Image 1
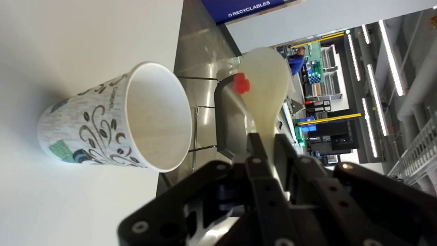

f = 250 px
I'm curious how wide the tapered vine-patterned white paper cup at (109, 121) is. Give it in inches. 2.7 inches
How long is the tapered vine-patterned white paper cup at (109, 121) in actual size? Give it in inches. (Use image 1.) 5.0 inches
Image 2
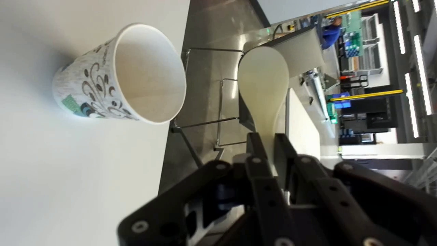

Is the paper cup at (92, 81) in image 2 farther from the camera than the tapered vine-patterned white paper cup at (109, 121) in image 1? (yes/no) yes
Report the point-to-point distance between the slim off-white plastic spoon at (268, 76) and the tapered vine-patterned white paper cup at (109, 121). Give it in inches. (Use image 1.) 4.6 inches
